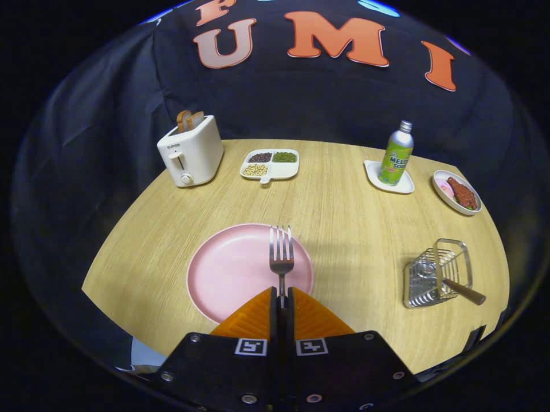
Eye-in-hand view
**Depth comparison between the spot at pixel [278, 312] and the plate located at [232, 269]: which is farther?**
The plate located at [232, 269]

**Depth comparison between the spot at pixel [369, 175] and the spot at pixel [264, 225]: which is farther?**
The spot at pixel [369, 175]

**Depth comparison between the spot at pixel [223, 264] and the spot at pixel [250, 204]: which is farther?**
The spot at pixel [250, 204]

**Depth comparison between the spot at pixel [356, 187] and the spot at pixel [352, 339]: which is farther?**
The spot at pixel [356, 187]

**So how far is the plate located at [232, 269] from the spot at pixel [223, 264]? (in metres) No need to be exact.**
About 0.02 meters

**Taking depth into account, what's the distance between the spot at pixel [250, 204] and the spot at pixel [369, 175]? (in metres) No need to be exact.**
About 0.32 meters

